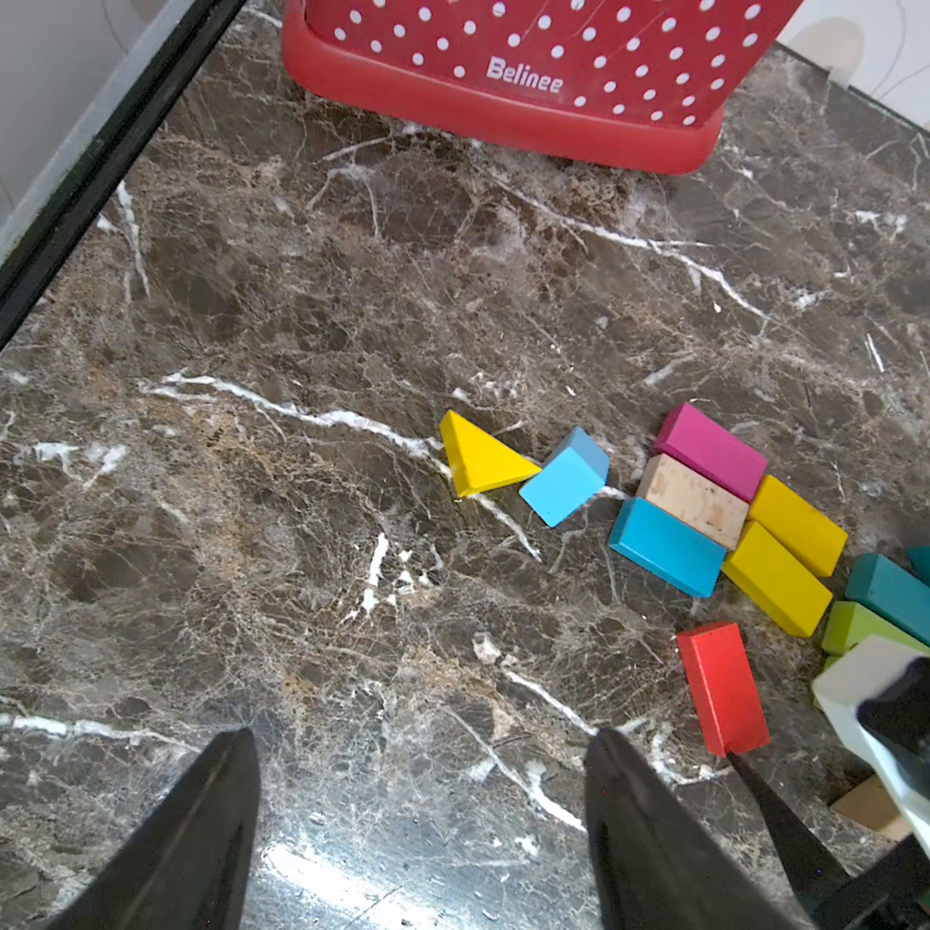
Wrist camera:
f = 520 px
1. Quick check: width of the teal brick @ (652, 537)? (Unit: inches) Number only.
1.3
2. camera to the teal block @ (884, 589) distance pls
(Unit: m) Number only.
0.308
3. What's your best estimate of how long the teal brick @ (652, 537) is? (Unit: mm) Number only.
65
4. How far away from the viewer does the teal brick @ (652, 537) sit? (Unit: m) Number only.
0.293
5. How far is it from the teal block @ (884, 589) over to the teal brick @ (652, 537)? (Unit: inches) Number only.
5.9
